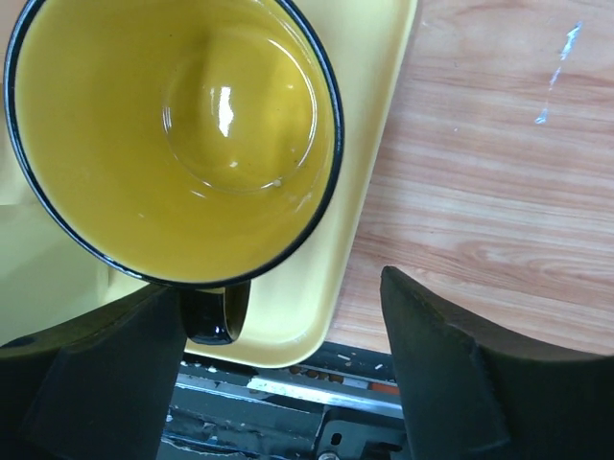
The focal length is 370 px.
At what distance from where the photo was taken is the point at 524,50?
16.2 cm

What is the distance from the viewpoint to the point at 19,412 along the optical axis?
0.06m

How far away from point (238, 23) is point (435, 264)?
0.491 feet

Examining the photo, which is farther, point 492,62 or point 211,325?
point 492,62

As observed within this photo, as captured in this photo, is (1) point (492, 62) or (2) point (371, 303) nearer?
(1) point (492, 62)

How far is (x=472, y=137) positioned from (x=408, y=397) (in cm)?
12.3

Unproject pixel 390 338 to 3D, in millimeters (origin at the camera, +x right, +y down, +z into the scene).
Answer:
(31, 40, 134)

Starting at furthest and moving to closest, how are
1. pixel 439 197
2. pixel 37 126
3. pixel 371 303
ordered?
pixel 371 303
pixel 439 197
pixel 37 126

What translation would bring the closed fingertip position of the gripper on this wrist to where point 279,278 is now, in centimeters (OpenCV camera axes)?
(-0.7, 0.8, 5.6)

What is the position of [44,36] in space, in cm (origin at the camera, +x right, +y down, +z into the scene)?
(-6.5, -4.8, 9.2)

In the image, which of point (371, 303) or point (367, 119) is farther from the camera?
point (371, 303)

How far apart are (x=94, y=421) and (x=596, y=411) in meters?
0.09

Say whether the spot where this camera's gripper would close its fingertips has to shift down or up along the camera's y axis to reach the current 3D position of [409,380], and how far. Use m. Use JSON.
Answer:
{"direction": "down", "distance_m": 0.026}

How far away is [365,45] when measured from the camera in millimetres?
161

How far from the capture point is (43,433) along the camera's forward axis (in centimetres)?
6.4

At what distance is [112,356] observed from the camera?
83mm

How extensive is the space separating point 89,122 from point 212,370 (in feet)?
0.56

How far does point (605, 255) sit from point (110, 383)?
0.23m

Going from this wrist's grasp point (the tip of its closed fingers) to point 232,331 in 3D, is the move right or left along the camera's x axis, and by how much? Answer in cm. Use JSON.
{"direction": "left", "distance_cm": 1.8}

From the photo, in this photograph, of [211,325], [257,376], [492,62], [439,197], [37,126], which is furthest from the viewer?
[257,376]

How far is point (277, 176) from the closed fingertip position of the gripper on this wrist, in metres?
0.05

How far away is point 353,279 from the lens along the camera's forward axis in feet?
0.67

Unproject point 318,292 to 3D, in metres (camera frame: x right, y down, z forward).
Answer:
(0.008, 0.036, 0.207)

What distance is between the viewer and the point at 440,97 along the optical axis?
0.558ft

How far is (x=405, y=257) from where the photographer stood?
199 mm

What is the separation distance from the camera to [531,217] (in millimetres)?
188
